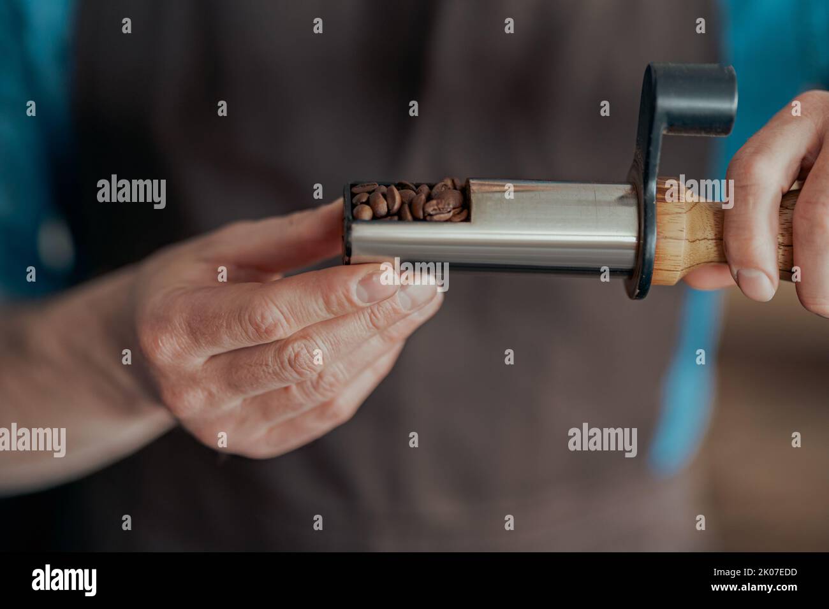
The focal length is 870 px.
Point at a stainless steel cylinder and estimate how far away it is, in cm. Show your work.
Pixel: (514, 231)
Endpoints: (345, 241), (637, 221)
Span in pixels = sqrt((637 - 345)**2 + (241 - 221)**2) = 293 px
Physical span ~ 11.3 cm
Distance = focal length * physical span / span in pixels = 870 * 11.3 / 293 = 33.6 cm
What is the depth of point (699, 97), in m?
0.327
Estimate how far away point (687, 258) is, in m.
0.351
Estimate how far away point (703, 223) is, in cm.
35.3
